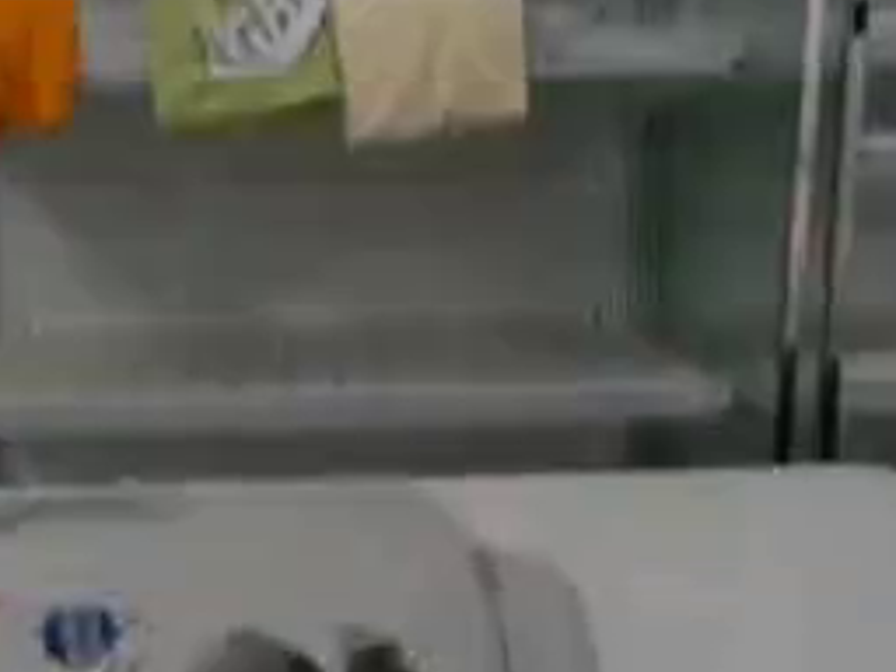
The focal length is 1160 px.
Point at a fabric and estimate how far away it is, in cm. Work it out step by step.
Pixel: (432, 54)
Edges: (341, 66), (526, 45)
Size in the image = √((526 - 341)² + (66 - 45)²) = 186 px
Real size ≈ 18.8 cm
Distance from the camera = focal length × real size / size in the image = 1160 × 18.8 / 186 = 117.2 cm
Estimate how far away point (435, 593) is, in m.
0.542
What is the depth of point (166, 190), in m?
1.563
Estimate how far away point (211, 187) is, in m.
1.563
